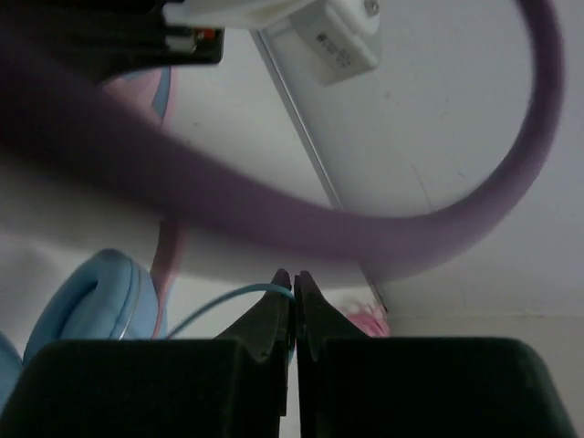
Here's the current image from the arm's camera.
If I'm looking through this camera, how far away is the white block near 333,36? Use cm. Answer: 12.2 centimeters
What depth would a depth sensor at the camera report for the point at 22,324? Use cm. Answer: 28.3 centimeters
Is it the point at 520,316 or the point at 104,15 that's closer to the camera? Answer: the point at 104,15
